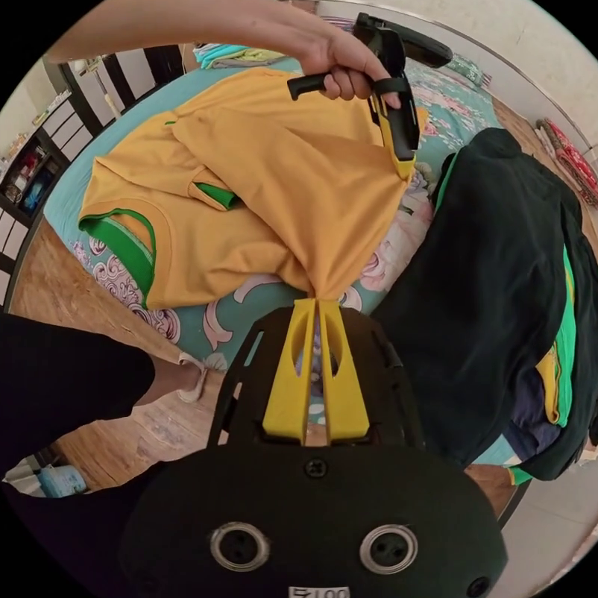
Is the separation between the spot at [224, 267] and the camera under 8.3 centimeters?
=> no
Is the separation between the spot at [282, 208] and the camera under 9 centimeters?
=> no
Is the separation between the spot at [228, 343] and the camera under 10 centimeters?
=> no
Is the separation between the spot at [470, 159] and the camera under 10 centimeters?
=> no
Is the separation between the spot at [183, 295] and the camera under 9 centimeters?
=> no
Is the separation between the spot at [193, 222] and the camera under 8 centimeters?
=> no
